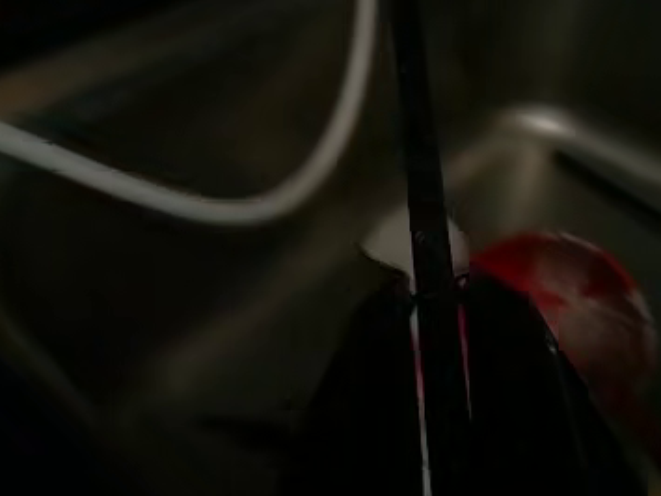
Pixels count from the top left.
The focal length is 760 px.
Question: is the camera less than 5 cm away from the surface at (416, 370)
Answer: No

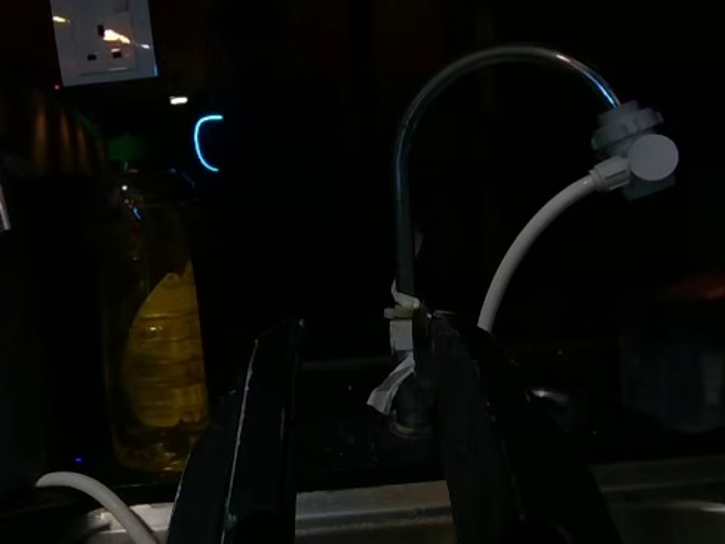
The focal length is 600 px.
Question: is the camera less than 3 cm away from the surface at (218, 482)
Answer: No

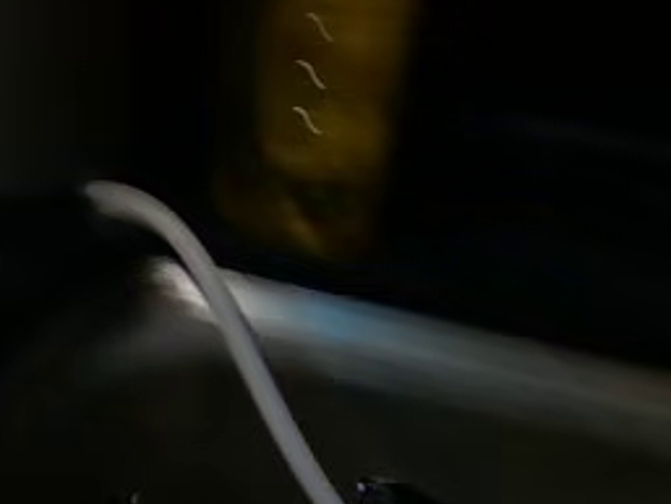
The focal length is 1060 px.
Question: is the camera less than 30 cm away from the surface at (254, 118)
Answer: No

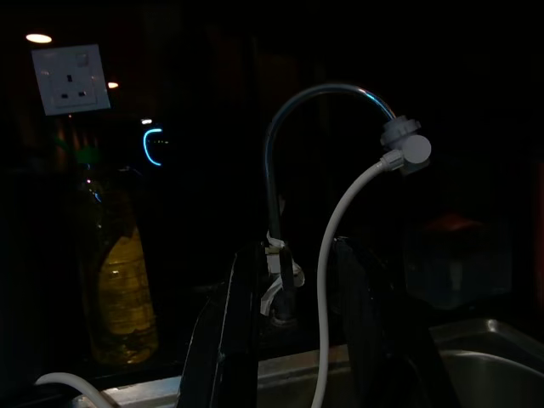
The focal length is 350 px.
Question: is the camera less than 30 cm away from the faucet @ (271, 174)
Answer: No

